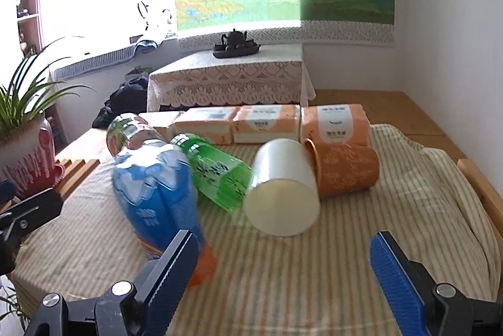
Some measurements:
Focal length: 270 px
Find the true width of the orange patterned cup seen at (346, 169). 5.8cm
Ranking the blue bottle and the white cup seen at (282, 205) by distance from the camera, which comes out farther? the white cup
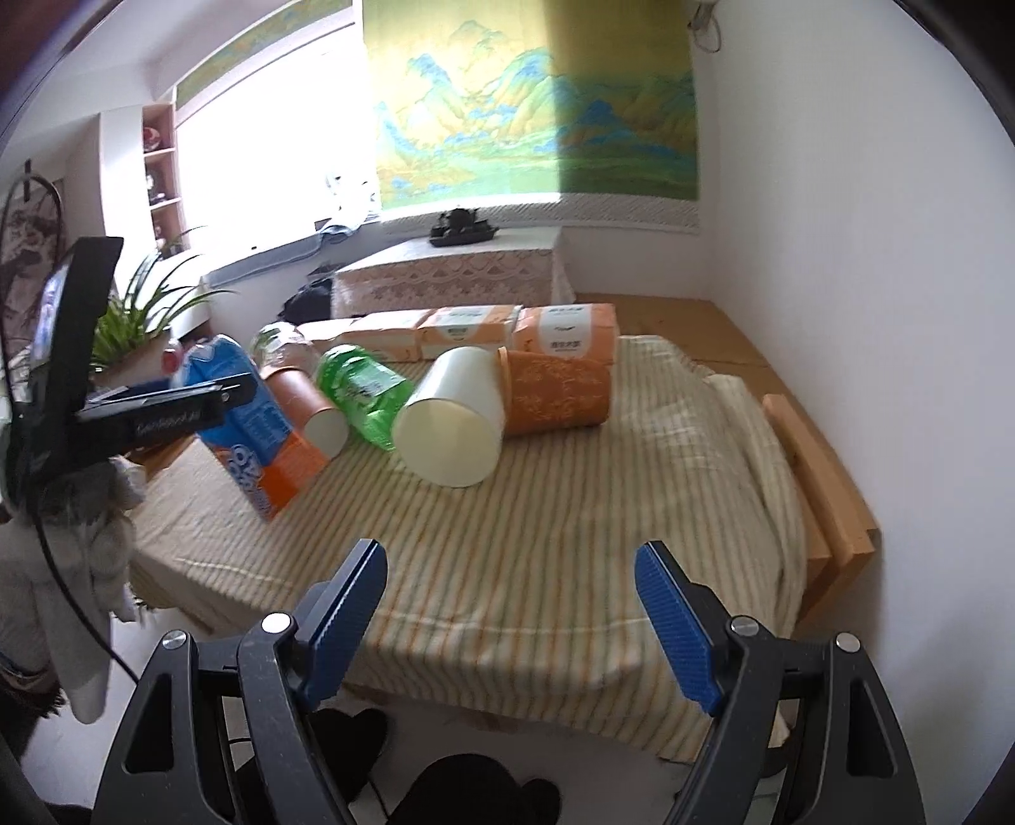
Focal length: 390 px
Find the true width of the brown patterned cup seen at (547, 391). 5.6cm
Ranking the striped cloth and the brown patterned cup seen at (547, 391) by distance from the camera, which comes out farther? the brown patterned cup
